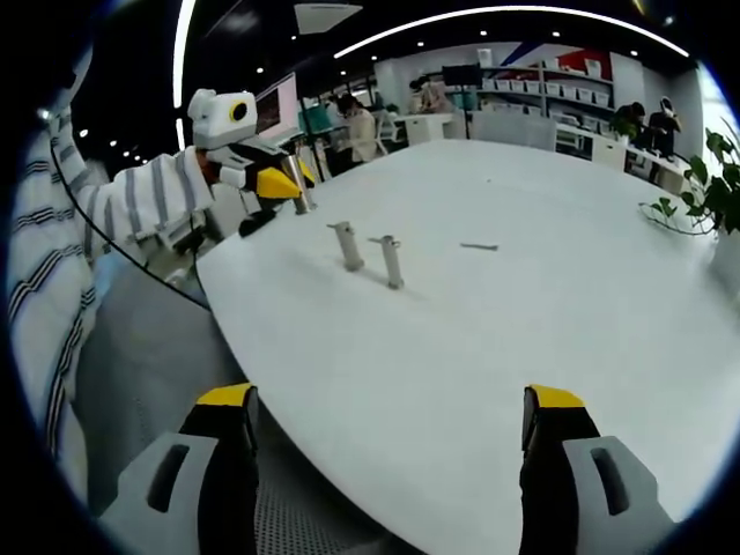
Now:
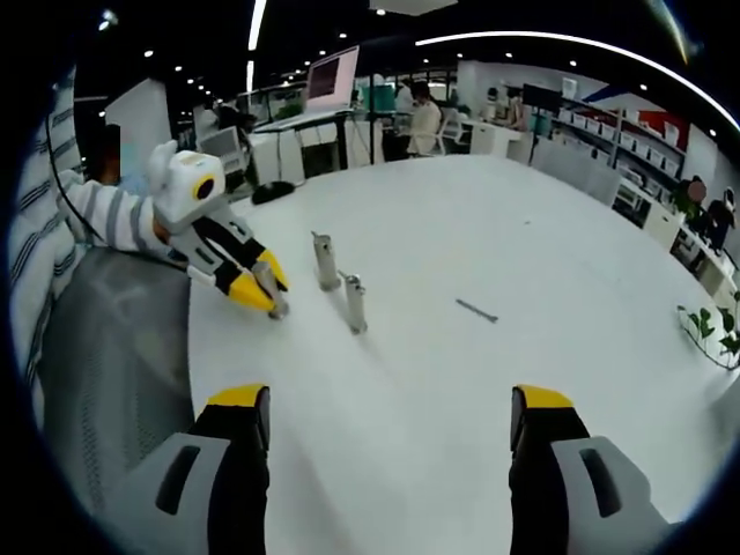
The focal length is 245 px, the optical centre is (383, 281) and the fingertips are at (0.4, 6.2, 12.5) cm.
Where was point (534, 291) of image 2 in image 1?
[516, 223]
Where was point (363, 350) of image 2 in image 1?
[407, 298]
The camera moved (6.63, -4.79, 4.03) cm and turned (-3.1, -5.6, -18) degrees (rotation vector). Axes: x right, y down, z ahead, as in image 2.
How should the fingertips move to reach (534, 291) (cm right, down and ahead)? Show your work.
In image 1: (516, 223)
Lens distortion: too large to triangulate
Estimated depth ≈ 27.3 cm
Right of the camera ≈ 19.5 cm
Down from the camera ≈ 1.4 cm
From the fingertips = (right, down, depth) - fingertips = (19.5, 1.4, 27.3) - (0.4, 6.2, 12.5) = (19.1, -4.8, 14.8) cm
Would closing now pinch that exact spot? no
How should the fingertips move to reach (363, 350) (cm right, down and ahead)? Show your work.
In image 1: (407, 298)
Lens distortion: small
Without the rotation = (407, 298) rotated by (3.1, 5.6, 18) degrees = (427, 295)
Shift in x = 427 - 363 = 64 px
Pixels from centre = 427 - 383 = 44 px
Depth = (focal length × move right - pixels from centre × move ahead) / shift = (245 × 6.63 - 44 × 4.03) / 64 = (1624.35 - 177.32) / 64 = 1447.03 / 64 = 22.6 cm
Right of the camera ≈ -1.9 cm
Down from the camera ≈ 6.6 cm
From the fingertips = (right, down, depth) - fingertips = (-1.9, 6.6, 22.6) - (0.4, 6.2, 12.5) = (-2.3, 0.4, 10.1) cm
Would closing now pinch that exact spot? no
